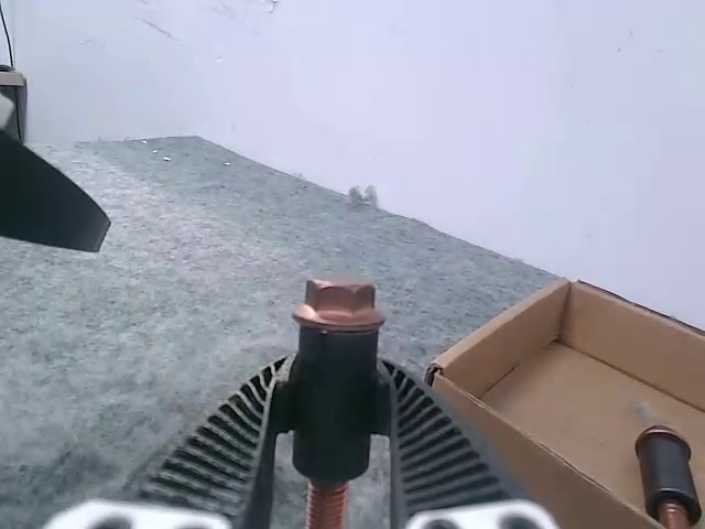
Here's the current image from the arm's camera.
The camera sees the spot at pixel (x=335, y=506) at a depth of 12.1 cm.
Between the spot at pixel (x=45, y=420) and the spot at pixel (x=654, y=108), the one that lies farther from the camera is the spot at pixel (x=654, y=108).
Measured from the camera, the farther of the spot at pixel (x=316, y=36) and the spot at pixel (x=425, y=252) is the spot at pixel (x=316, y=36).
Seen from the camera, of the spot at pixel (x=273, y=409) and the spot at pixel (x=281, y=42) the further one is the spot at pixel (x=281, y=42).
